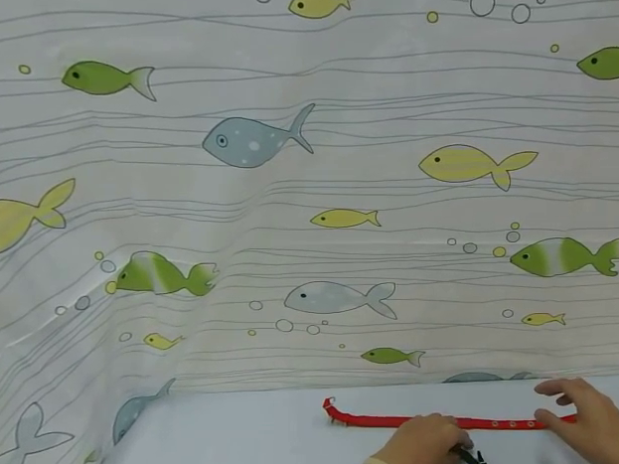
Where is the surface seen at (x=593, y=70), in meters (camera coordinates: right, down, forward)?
(0.318, -0.208, 0.482)

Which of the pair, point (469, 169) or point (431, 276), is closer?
point (469, 169)

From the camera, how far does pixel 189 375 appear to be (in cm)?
81.3

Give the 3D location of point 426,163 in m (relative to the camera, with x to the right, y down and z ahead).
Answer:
(0.145, -0.096, 0.575)

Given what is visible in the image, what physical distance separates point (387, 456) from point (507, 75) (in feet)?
1.693

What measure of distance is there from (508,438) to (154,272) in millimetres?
565

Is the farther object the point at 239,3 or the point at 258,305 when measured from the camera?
the point at 258,305

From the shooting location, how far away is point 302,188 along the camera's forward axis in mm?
618

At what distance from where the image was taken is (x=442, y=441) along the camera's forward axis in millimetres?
545

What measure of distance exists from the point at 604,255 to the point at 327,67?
1.531 ft

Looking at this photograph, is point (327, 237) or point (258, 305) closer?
point (327, 237)

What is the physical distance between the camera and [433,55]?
514 millimetres

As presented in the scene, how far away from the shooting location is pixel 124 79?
0.579 meters

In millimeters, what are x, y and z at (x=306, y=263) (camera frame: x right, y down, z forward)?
(-3, 51, 680)

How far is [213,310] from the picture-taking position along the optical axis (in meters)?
0.734

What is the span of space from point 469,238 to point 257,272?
0.997 feet

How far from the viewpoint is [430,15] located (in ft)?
1.627

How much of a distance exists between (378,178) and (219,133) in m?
0.191

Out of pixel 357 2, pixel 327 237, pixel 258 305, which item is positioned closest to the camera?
pixel 357 2

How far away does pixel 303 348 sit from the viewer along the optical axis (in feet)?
2.486

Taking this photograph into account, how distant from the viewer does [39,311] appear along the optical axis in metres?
0.595

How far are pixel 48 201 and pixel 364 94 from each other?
1.226 feet

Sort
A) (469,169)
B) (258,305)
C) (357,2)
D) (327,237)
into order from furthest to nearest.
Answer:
(258,305)
(327,237)
(469,169)
(357,2)
